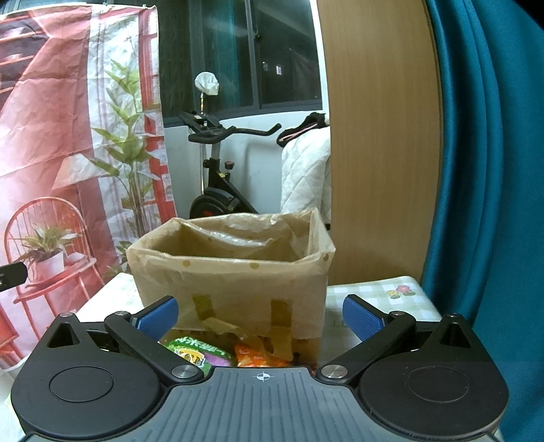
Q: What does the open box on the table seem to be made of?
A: Brown cardboard
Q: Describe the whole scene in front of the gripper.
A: An open brown box sits on a pale table covering with a grid pattern, with colourful packets, one of them green, close to the gripper's dark jaws. Behind it are an exercise bike, a white cloth or garment and a tall wooden panel. A reddish backdrop printed with plants and a chair is on the left, and a blue curtain hangs on the right.
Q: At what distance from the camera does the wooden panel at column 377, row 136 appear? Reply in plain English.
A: Looks like 58.3cm.
